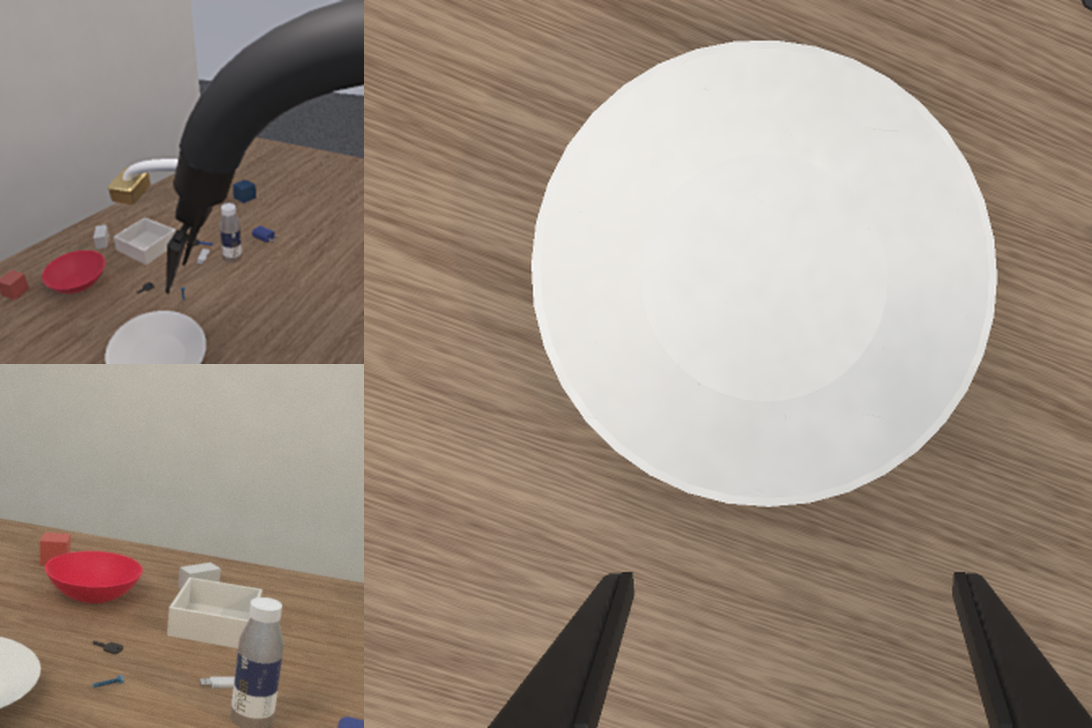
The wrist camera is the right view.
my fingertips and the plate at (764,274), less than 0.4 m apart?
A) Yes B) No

A)

